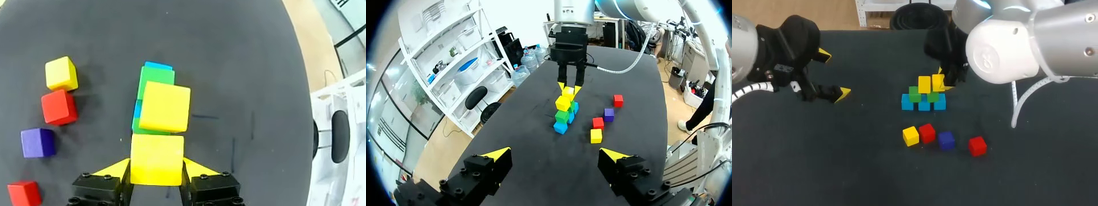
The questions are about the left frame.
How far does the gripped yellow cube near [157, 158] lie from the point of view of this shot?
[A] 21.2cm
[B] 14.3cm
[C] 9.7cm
C

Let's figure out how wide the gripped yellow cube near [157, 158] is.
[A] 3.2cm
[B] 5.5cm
A

